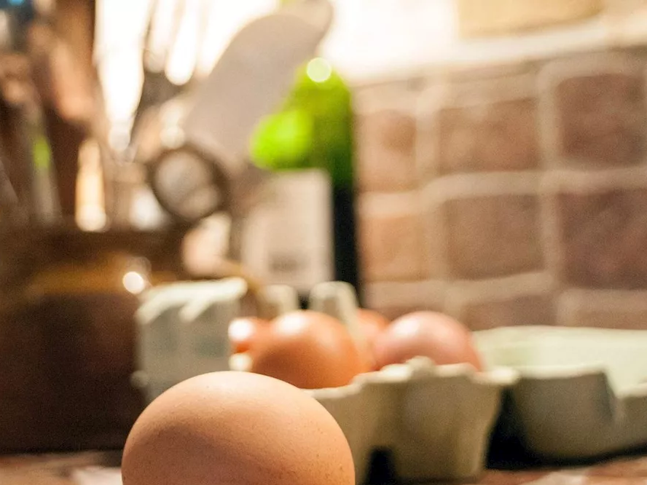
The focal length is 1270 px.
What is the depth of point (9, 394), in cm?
54.5
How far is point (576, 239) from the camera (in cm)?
71.7
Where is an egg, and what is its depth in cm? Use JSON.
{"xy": [237, 475], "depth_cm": 33.3}
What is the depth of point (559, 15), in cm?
72.1
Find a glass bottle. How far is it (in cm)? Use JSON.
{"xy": [307, 186], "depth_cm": 73.2}
